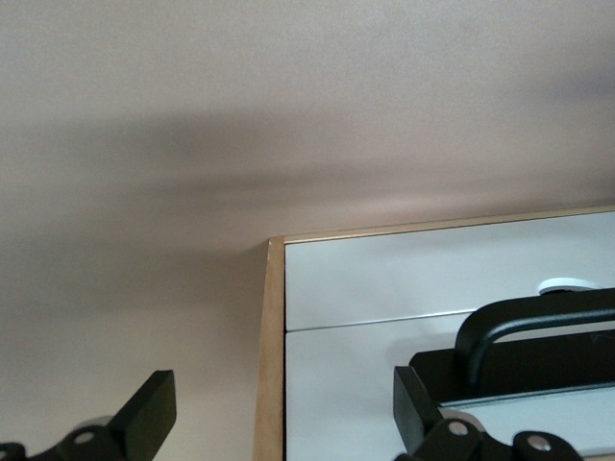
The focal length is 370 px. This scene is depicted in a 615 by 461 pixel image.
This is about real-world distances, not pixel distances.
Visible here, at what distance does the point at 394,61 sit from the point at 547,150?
13.8 centimetres

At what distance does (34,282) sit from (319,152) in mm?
248

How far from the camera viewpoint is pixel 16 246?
27.8cm

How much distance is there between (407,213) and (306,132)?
0.337ft

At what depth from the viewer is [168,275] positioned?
300 millimetres

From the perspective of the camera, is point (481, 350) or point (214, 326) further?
point (214, 326)

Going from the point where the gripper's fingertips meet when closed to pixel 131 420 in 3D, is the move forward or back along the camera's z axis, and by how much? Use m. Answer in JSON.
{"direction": "back", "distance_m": 0.050}

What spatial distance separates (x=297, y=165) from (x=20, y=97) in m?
0.18

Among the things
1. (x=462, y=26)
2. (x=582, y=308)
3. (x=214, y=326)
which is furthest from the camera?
(x=214, y=326)

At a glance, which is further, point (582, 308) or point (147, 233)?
point (147, 233)

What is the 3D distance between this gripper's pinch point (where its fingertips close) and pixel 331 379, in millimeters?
28

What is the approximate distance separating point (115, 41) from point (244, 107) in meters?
0.08

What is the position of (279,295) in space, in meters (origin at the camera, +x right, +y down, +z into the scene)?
(-0.020, 0.039, 0.237)

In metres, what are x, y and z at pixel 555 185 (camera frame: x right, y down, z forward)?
(0.194, -0.039, 0.292)

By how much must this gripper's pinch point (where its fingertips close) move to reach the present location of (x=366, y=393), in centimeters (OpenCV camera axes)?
(3.7, 1.2, 0.9)

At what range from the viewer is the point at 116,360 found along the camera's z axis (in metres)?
0.34

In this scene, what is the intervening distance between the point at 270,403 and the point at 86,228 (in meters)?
0.20

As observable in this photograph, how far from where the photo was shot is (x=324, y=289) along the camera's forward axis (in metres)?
0.24

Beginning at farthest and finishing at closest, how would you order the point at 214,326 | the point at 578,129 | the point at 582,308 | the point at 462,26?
1. the point at 214,326
2. the point at 578,129
3. the point at 462,26
4. the point at 582,308

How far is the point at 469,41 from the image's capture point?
0.24m

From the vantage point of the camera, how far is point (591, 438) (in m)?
0.15

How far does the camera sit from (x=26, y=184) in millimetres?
258

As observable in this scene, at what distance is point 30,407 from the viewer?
1.157 feet

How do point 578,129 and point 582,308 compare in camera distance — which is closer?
point 582,308

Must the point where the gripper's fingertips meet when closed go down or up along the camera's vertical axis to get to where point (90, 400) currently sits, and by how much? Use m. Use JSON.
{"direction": "down", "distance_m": 0.097}

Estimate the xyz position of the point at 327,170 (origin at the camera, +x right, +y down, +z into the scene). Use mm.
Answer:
(12, -47, 271)

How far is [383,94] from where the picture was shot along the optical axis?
250mm
